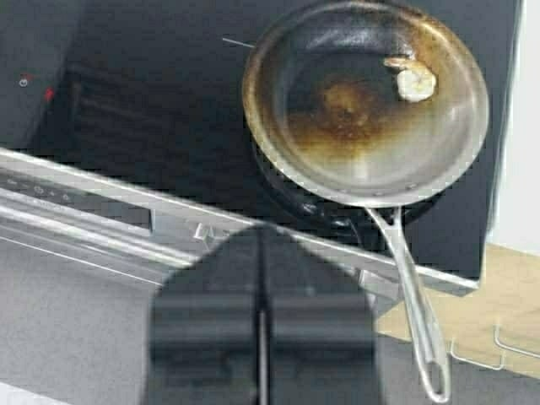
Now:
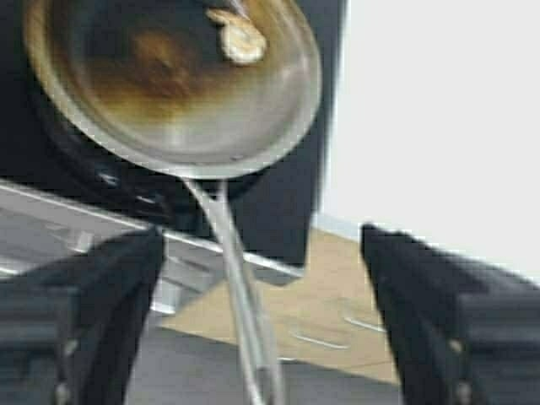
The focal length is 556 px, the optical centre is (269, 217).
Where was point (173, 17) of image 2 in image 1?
[355, 70]
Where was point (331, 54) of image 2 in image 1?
[502, 82]
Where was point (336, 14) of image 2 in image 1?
[507, 43]
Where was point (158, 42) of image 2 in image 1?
[343, 93]
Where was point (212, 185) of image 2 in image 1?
[389, 212]
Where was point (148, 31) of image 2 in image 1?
[335, 85]
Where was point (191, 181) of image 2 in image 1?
[372, 210]
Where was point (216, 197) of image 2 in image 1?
[392, 222]
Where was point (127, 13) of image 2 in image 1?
[318, 73]
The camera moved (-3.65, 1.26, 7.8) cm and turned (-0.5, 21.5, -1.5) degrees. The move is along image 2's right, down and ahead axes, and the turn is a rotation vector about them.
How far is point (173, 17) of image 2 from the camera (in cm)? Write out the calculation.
Match in image 1: (355, 70)
Lens distortion: small
With the camera's turn undone = (355, 70) rotated by (0.5, -21.5, 1.5) degrees = (148, 63)
Shift in y = 63 − 17 = 46 px
Pixels from centre = 63 − 217 = -154 px
Depth = (focal length × move down − pixels from centre × move ahead) / shift = (556 × 1.26 − (-154) × 7.8) / 46 = (700.56 − (-1201.2)) / 46 = 1901.76 / 46 = 41.3 cm
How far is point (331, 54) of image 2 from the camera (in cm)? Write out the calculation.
Match in image 1: (502, 82)
Lens distortion: small
With the camera's turn undone = (502, 82) rotated by (0.5, -21.5, 1.5) degrees = (284, 91)
Shift in x = 284 − 331 = -47 px
Pixels from centre = 284 − 269 = 15 px
Depth = (focal length × move right − pixels from centre × move ahead) / shift = (556 × (-3.65) − 15 × 7.8) / (-47) = (-2029.4 − 117) / (-47) = -2146.4 / (-47) = 45.7 cm
